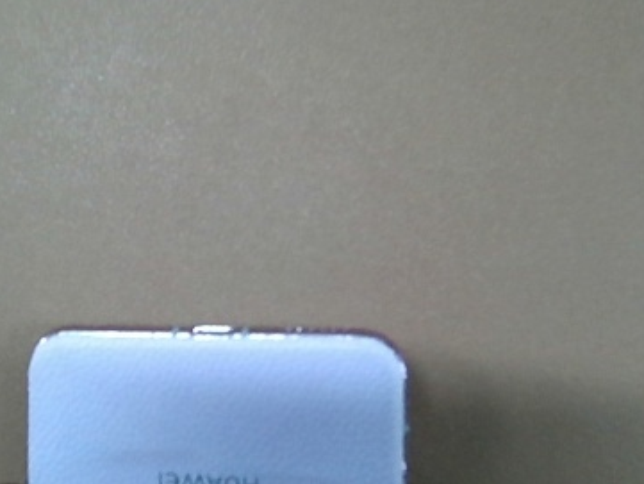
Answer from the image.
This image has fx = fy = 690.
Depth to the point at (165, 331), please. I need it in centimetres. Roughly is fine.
14

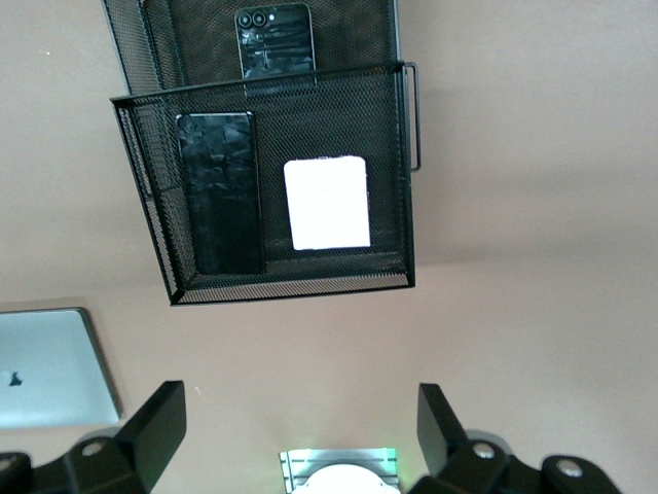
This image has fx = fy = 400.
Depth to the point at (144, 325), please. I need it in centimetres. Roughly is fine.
59

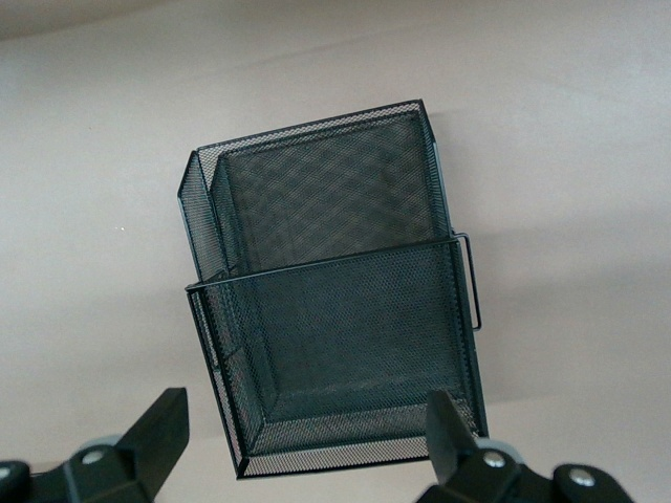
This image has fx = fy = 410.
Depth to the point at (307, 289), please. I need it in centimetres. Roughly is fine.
51

